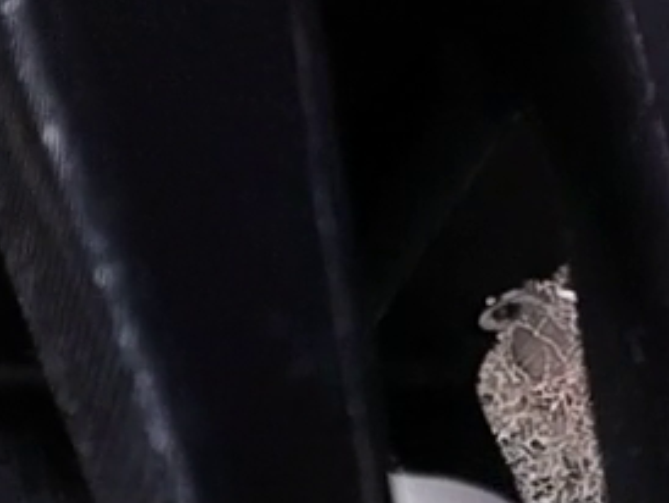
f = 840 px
Depth estimate for the spot at pixel (599, 218), please. (Unit: m)

0.056

The spot at pixel (169, 223) to the spot at pixel (247, 111), how far? (Unit: m)

0.007

Could you tell me how far apart the spot at pixel (457, 140) and the spot at pixel (382, 301) really are? (Unit: m)

0.017

I want the depth gap: how far behind the spot at pixel (247, 111) is the spot at pixel (574, 250)? (Unit: m)

0.022

Which sits in front relative to the camera, the spot at pixel (169, 223) or the spot at pixel (401, 367)?

spot at pixel (169, 223)

How much is the distance from the spot at pixel (401, 367) to the spot at pixel (574, 250)? (Unit: m)

0.033

Tell me how far into the scene the spot at pixel (382, 301) sits, measured from the camera. (Unit: m)

0.079

